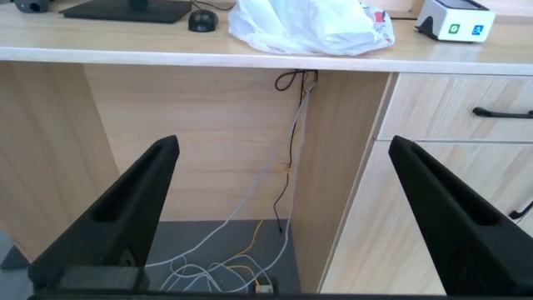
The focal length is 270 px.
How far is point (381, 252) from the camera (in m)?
0.74
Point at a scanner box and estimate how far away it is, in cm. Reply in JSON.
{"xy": [455, 17], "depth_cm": 49.9}
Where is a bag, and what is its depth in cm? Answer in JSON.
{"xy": [312, 24], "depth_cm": 34.8}
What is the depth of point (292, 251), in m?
1.12
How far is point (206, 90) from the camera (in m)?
0.86
